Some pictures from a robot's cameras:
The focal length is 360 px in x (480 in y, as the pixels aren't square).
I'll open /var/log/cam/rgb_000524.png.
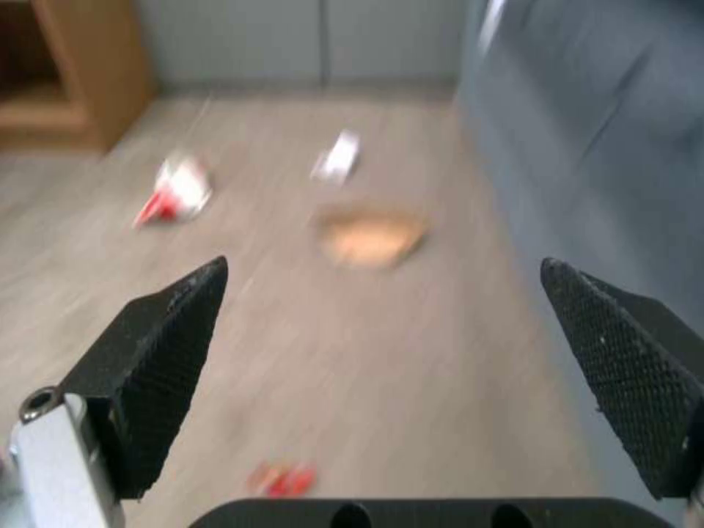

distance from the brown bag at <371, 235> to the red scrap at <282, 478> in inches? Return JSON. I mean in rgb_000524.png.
{"result_in": 13.6}
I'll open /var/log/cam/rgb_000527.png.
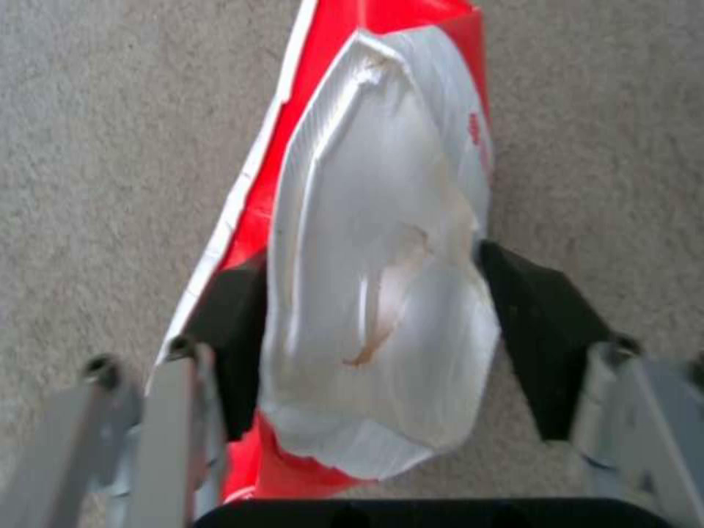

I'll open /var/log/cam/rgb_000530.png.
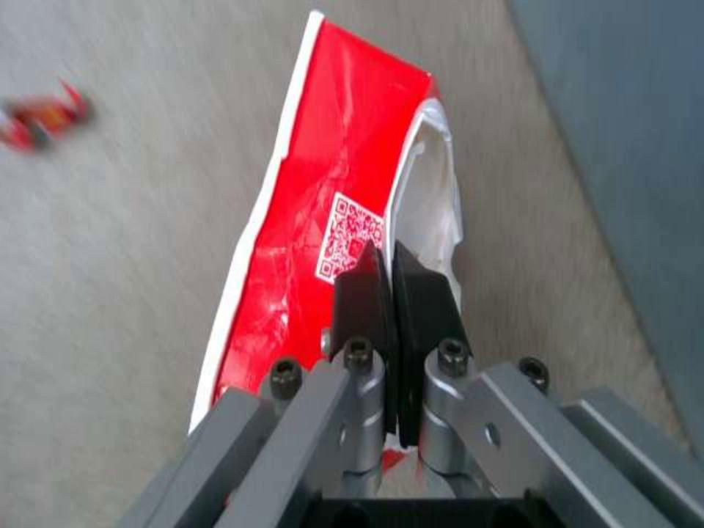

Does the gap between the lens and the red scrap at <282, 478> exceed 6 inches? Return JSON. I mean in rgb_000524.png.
{"result": true}
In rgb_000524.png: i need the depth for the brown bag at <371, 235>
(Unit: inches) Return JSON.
{"result_in": 25.3}
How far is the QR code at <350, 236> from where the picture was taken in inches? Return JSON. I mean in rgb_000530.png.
{"result_in": 6.1}
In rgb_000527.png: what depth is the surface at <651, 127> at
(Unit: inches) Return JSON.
{"result_in": 6.3}
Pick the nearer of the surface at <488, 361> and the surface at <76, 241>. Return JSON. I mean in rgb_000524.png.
{"result": "surface at <488, 361>"}
